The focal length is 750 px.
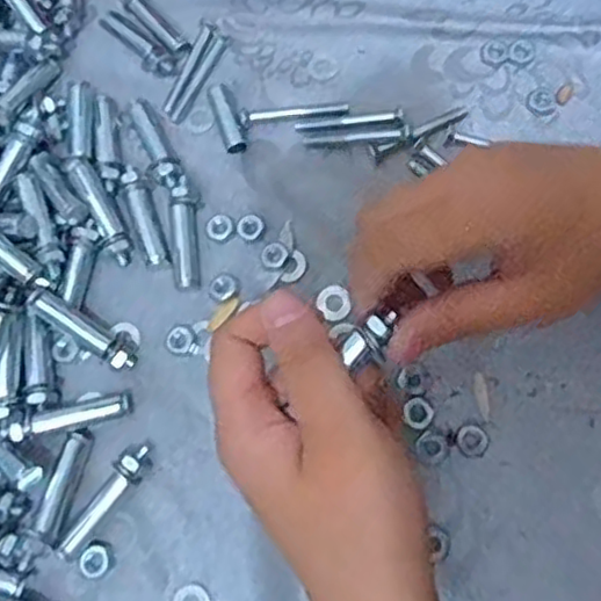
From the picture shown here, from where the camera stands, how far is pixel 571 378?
0.335 meters

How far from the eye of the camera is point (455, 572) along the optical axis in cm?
32.4

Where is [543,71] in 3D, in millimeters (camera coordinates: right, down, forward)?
(125, -118, 369)

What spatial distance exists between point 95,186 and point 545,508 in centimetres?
25.5

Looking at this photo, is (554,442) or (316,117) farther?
(316,117)

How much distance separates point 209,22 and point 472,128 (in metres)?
0.154

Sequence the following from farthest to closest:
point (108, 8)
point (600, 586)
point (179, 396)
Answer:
1. point (108, 8)
2. point (179, 396)
3. point (600, 586)

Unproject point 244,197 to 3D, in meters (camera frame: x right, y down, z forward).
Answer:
(-0.028, -0.052, 0.374)

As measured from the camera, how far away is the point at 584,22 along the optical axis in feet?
1.207

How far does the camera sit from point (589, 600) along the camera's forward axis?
0.316 m

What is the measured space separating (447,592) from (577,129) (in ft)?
0.725

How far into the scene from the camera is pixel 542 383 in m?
0.337

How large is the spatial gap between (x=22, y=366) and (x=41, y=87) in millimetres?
148

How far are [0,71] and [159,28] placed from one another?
0.089 m

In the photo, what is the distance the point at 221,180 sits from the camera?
37.8 cm

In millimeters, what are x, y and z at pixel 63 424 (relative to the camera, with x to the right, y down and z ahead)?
(-104, 53, 348)

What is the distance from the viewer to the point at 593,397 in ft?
1.093

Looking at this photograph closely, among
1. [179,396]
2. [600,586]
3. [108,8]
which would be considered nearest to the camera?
[600,586]

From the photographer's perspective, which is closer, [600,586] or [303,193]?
[600,586]

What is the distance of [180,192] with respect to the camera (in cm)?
36.7

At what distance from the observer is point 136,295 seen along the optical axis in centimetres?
36.9

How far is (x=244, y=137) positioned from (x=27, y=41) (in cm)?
12.6
